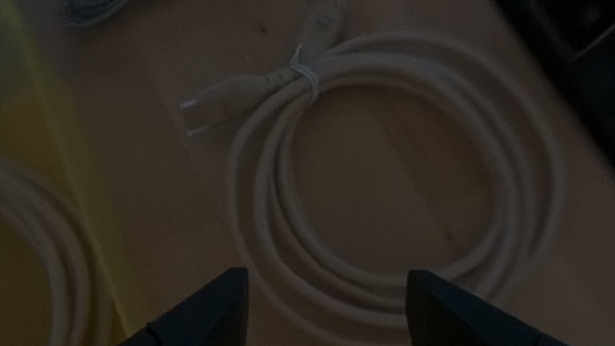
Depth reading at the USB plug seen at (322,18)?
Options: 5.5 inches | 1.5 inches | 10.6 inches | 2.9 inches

10.6 inches

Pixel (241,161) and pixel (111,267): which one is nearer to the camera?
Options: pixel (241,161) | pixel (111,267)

pixel (111,267)

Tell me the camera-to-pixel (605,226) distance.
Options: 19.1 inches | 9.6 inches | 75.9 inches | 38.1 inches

9.6 inches

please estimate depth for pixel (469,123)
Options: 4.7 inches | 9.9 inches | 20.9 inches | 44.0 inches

9.9 inches

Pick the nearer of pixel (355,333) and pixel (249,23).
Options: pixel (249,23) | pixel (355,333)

pixel (355,333)

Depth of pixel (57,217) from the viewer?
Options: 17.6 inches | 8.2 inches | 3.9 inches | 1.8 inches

8.2 inches

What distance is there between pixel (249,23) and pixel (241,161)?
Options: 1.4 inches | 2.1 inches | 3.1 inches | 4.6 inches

3.1 inches

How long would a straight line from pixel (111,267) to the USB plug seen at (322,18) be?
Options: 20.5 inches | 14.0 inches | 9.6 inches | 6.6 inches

6.6 inches

